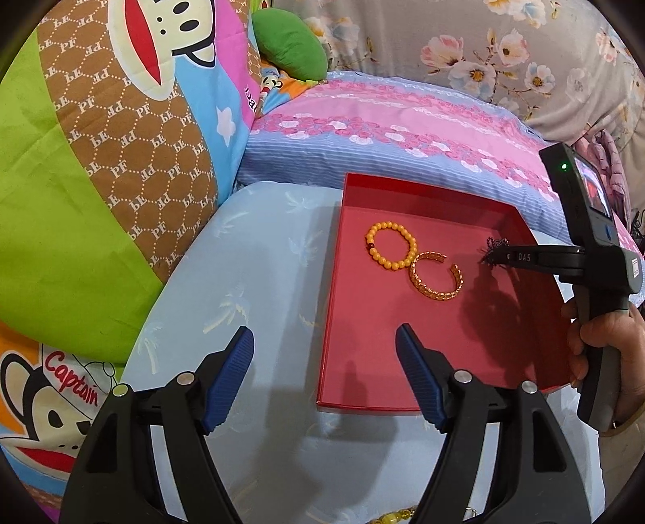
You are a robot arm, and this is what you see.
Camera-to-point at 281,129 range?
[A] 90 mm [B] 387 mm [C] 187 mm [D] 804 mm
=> [B]
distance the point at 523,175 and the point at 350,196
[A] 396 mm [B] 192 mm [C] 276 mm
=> [A]
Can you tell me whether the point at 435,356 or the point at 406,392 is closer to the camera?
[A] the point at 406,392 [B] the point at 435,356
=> [B]
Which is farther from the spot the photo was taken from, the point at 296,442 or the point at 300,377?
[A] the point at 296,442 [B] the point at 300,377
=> [B]
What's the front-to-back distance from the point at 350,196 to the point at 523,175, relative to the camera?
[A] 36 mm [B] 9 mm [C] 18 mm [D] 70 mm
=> [D]
